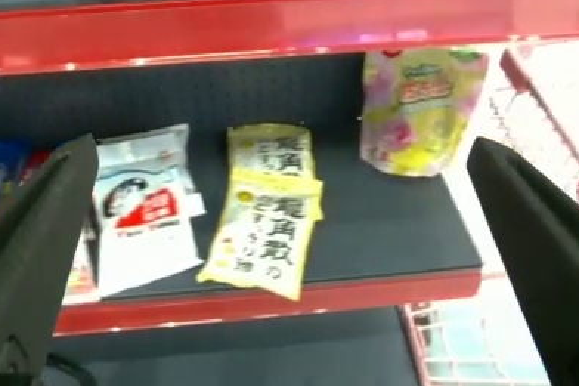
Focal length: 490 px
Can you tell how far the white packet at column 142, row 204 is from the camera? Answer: Around 0.681 meters
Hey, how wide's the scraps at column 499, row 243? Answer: This photo doesn't show any scraps.
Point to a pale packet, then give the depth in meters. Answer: column 421, row 110, 0.707 meters
